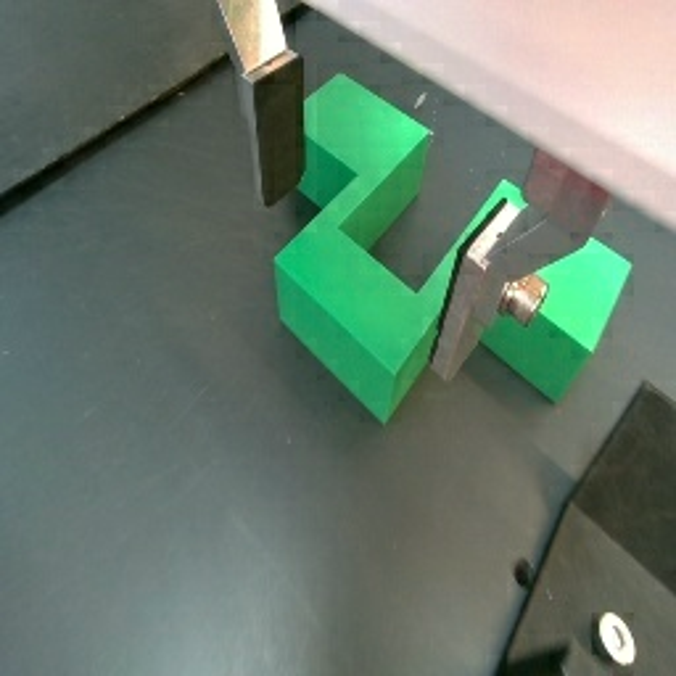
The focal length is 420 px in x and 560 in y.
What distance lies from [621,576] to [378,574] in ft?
0.269

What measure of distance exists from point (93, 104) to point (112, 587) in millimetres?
199

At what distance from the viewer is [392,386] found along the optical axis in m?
0.150

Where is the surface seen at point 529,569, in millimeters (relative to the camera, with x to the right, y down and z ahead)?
(71, 61, 146)

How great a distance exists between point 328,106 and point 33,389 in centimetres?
16.9

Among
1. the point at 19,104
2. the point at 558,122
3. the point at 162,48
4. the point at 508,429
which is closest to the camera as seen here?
the point at 558,122

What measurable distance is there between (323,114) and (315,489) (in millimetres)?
140

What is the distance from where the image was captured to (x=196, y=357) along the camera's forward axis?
181 mm

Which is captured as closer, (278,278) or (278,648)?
(278,648)

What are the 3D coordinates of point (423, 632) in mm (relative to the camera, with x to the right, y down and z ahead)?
(31, 73, 136)

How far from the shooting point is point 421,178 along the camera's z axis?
225mm

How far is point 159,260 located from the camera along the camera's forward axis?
0.673 feet

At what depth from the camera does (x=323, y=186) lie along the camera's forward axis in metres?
0.213

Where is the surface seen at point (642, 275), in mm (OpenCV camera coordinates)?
(160, -25, 209)

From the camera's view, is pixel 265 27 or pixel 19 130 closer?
pixel 265 27

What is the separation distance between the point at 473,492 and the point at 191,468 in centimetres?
10.9

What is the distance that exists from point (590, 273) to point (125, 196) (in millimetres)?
229

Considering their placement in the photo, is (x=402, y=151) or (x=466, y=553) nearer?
(x=466, y=553)

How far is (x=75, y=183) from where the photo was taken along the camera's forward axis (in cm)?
22.9

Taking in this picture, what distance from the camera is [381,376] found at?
15.1 centimetres

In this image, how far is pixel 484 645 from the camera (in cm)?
13.5

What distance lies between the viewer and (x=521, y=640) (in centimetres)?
13.0

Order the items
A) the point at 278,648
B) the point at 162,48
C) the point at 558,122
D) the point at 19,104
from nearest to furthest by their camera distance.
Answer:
1. the point at 558,122
2. the point at 278,648
3. the point at 19,104
4. the point at 162,48
